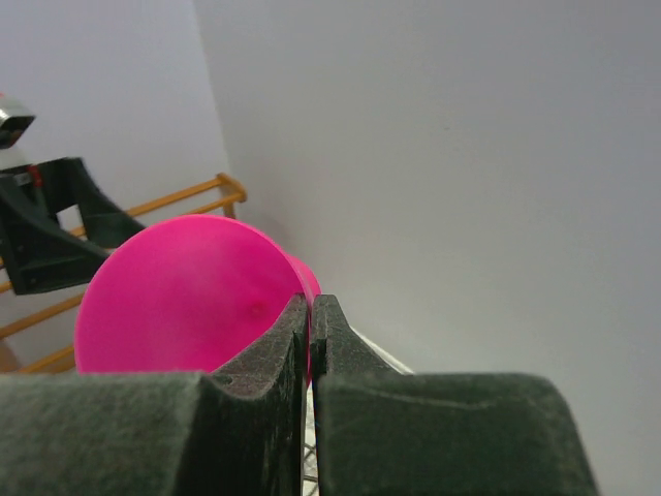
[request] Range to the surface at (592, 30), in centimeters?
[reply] 38.1 centimeters
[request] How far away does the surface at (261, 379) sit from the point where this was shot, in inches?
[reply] 2.9 inches
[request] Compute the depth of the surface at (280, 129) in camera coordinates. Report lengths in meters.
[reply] 0.788 meters
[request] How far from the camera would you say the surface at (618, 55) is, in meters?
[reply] 0.375 meters
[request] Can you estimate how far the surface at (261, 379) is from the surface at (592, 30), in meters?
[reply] 0.464 meters
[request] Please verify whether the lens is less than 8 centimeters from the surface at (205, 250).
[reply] no
